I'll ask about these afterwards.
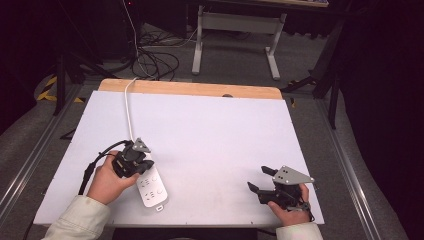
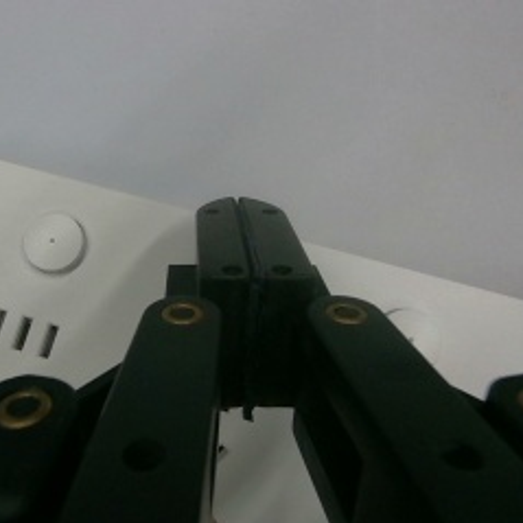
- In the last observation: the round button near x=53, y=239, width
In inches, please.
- About 0.6in.
